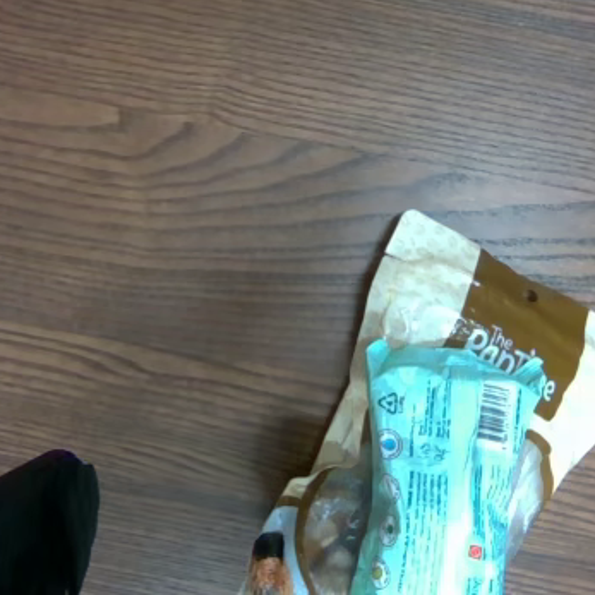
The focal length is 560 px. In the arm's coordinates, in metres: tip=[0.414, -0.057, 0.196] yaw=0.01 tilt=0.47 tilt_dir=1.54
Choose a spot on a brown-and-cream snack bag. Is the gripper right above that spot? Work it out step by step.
Brown-and-cream snack bag: pixel (448, 300)
Going straight down, the gripper lands at: (343, 357)
Gap right in the picture ≈ 0.048 m
Gap up in the picture ≈ 0.031 m
Picture right, in the arm's axes = (cos(yaw), sin(yaw)) = (cos(0.01), sin(0.01)) = (1.000, 0.010)
Picture up, in the arm's axes = (-sin(yaw), cos(yaw)) = (-0.010, 1.000)
Move = gap right × picture right + gap up × picture up = 0.048 × (1.000, 0.010) + 0.031 × (-0.010, 1.000) = (0.048, 0.031) m
Goal = tip + move = (0.414, -0.057) + (0.048, 0.031) = (0.462, -0.026) m
Distance to move = √(0.048² + 0.031²) = 0.057 m
Lined up (within 0.02 m)? 0.057 ≥ 0.02, so no
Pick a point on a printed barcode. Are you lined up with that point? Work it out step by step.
Printed barcode: pixel (494, 422)
Going straight down, the gripper lands at: (343, 357)
Gap right in the picture ≈ 0.065 m
Gap up in the picture ≈ -0.022 m
Picture right, in the arm's axes = (cos(yaw), sin(yaw)) = (cos(0.01), sin(0.01)) = (1.000, 0.010)
Picture up, in the arm's axes = (-sin(yaw), cos(yaw)) = (-0.010, 1.000)
Move = gap right × picture right + gap up × picture up = 0.065 × (1.000, 0.010) + (-0.022) × (-0.010, 1.000) = (0.065, -0.021) m
Goal = tip + move = (0.414, -0.057) + (0.065, -0.021) = (0.479, -0.078) m
Distance to move = √(0.065² + (-0.021)²) = 0.068 m
Lined up (within 0.02 m)? 0.068 ≥ 0.02, so no
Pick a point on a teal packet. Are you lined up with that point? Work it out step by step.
Teal packet: pixel (451, 407)
Going straight down, the gripper lands at: (343, 357)
Gap right in the picture ≈ 0.047 m
Gap up in the picture ≈ -0.015 m
Picture right, in the arm's axes = (cos(yaw), sin(yaw)) = (cos(0.01), sin(0.01)) = (1.000, 0.010)
Picture up, in the arm's axes = (-sin(yaw), cos(yaw)) = (-0.010, 1.000)
Move = gap right × picture right + gap up × picture up = 0.047 × (1.000, 0.010) + (-0.015) × (-0.010, 1.000) = (0.047, -0.015) m
Goal = tip + move = (0.414, -0.057) + (0.047, -0.015) = (0.461, -0.072) m
Distance to move = √(0.047² + (-0.015)²) = 0.049 m
Lined up (within 0.02 m)? 0.049 ≥ 0.02, so no
